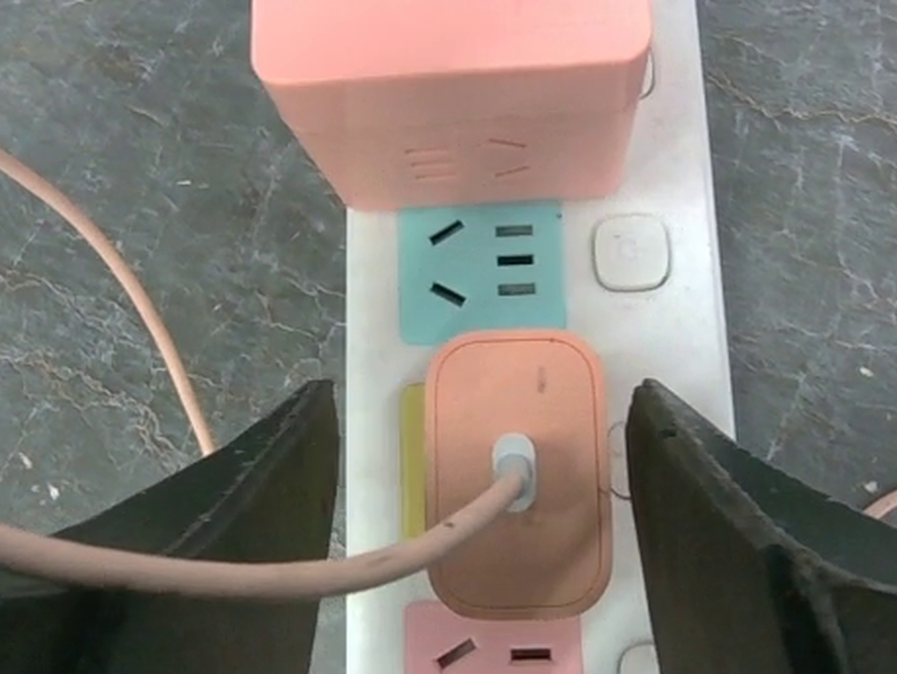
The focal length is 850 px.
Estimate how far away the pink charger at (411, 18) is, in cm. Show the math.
Real span: about 5.8 cm
Endpoints: (253, 18), (649, 18)
Span in the image = 649 - 253 = 396 px
Distance = focal length * real span / span in the image = 850 * 5.8 / 396 = 12.4 cm
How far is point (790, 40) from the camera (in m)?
0.215
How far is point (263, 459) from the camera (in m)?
0.105
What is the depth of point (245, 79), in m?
0.221
